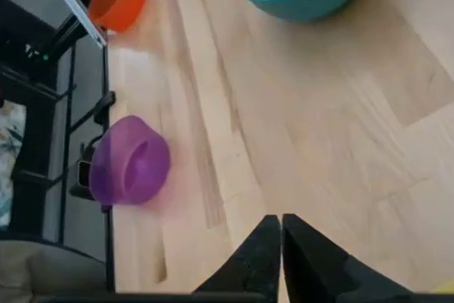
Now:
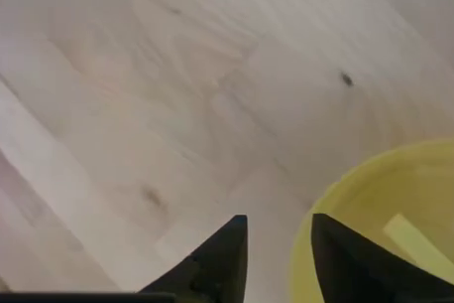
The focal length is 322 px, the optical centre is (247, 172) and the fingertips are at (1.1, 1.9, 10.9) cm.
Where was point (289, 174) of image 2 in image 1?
[416, 271]
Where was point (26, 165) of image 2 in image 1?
[227, 190]
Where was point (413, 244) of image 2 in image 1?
out of view
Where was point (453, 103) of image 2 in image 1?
out of view
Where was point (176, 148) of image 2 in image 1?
[339, 221]
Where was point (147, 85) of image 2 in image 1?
[336, 175]
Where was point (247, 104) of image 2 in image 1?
[403, 214]
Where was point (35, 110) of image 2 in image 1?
[253, 161]
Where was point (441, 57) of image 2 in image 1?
out of view
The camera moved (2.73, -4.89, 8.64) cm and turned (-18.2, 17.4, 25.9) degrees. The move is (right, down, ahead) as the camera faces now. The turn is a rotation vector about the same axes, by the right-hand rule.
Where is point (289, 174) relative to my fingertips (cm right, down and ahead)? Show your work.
Same point in image 1: (416, 271)
Lens distortion: small
Corrected for the turn = (416, 271) rotated by (18.2, -17.4, -25.9) degrees = (307, 111)
Parallax in y = 111 − 174 = -63 px
Pixels from centre = 111 − 172 = -61 px
Depth = (focal length × move down − pixels from centre × move ahead) ÷ parallax = (322 × (-4.89) − (-61) × 8.64) ÷ (-63) = (-1574.58 − (-527.04)) ÷ (-63) = -1047.54 ÷ (-63) = 16.6 cm
Right of the camera = (x − centre x) × depth ÷ focal length = (289 − 247) × 16.6 ÷ 322 = 2.2 cm
Down from the camera = (y − centre y) × depth ÷ focal length = (174 − 172) × 16.6 ÷ 322 = 0.1 cm
Offset = (right, down, depth) − fingertips = (2.2, 0.1, 16.6) − (1.1, 1.9, 10.9) = (1.1, -1.8, 5.7) cm
Is that point where the fingertips would close? no
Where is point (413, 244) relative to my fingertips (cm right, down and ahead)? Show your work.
Same point in image 1: out of view, so can't triangulate
Estimated depth ≈ 15.3 cm
Right of the camera = (x − centre x) × depth ÷ focal length = (413 − 247) × 15.3 ÷ 322 = 7.9 cm
Down from the camera = (y − centre y) × depth ÷ focal length = (244 − 172) × 15.3 ÷ 322 = 3.4 cm
Offset = (right, down, depth) − fingertips = (7.9, 3.4, 15.3) − (1.1, 1.9, 10.9) = (6.8, 1.5, 4.4) cm
Is that point where the fingertips would close? no
